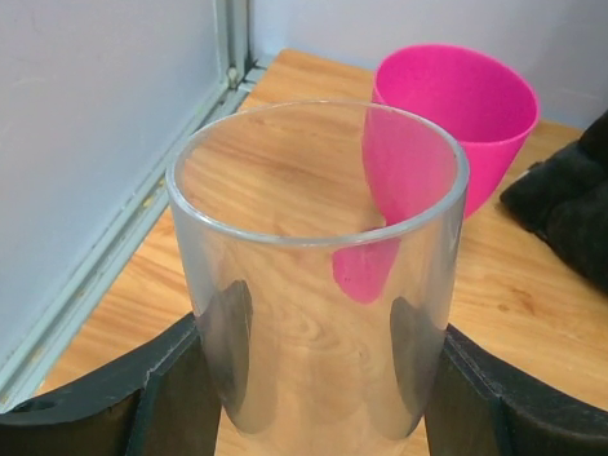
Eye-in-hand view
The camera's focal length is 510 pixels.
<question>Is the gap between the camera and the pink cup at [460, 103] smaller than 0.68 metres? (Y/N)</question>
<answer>Y</answer>
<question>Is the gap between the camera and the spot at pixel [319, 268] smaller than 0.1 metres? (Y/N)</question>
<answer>Y</answer>
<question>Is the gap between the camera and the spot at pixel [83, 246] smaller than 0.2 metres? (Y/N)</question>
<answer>N</answer>
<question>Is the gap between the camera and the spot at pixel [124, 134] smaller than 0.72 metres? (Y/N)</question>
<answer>Y</answer>
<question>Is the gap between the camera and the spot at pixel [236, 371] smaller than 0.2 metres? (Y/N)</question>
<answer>Y</answer>
